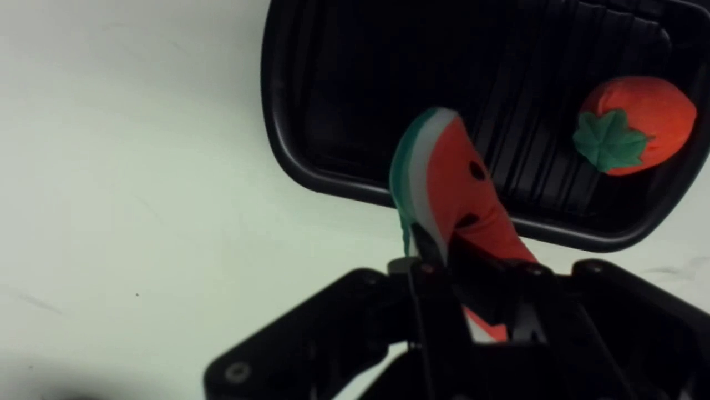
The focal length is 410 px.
The toy strawberry at (654, 125) less wide than 2 cm?
no

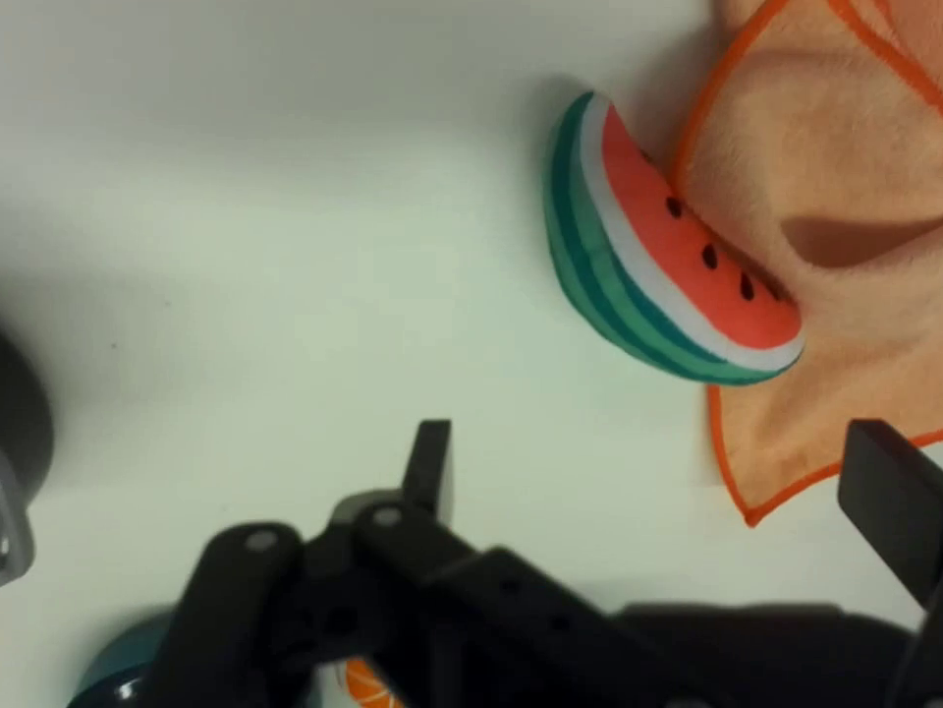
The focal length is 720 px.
The plush watermelon slice at (691, 260) less wide than 11 cm?
yes

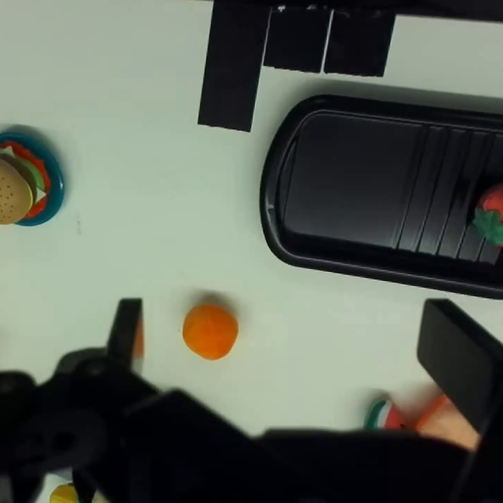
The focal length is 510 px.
The small orange fruit at (210, 331) less wide than 4 cm?
no

